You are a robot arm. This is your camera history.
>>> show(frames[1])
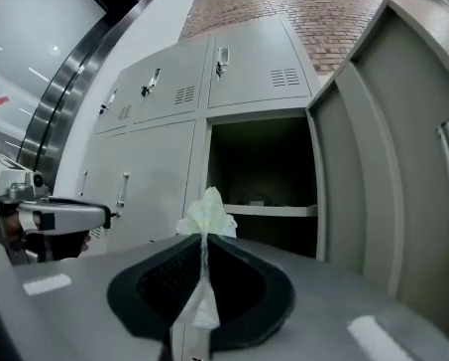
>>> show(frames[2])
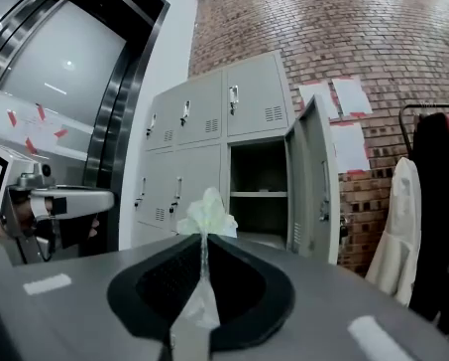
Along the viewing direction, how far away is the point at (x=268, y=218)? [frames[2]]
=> About 875 millimeters.
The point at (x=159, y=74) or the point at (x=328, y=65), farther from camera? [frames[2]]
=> The more distant is the point at (x=159, y=74).
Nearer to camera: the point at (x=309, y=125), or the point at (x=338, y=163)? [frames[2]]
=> Should be the point at (x=309, y=125).
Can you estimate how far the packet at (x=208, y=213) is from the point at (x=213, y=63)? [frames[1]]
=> The distance is about 490 millimeters.
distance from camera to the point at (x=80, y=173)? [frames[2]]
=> Its depth is about 693 millimeters.
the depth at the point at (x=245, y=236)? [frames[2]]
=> Looks like 724 millimeters.
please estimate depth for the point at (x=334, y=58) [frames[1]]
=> About 678 millimeters.
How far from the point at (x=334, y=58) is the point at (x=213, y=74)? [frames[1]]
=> ~943 millimeters
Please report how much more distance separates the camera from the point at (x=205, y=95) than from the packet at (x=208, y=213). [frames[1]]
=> Depth difference is 256 millimeters.
